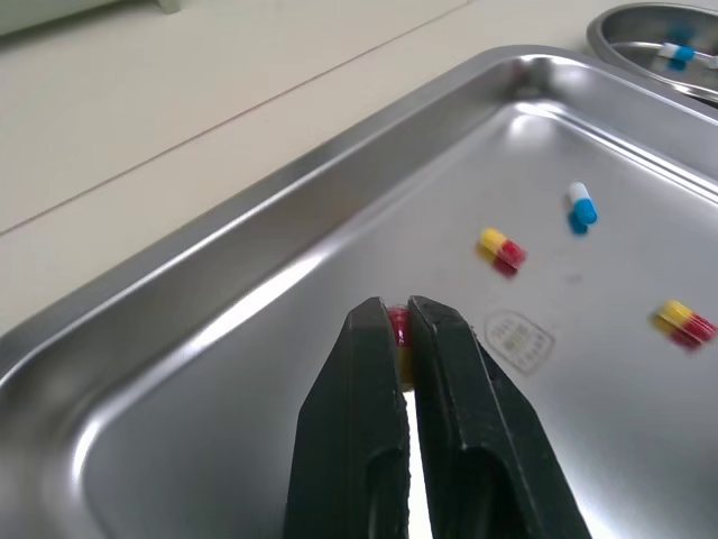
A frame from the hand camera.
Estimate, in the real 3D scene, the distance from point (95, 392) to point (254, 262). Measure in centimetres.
about 6.1 cm
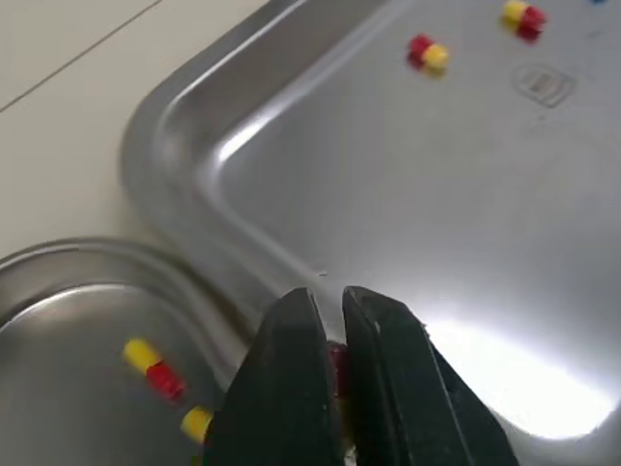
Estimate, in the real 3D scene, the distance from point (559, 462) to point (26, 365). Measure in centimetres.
about 16.0 cm
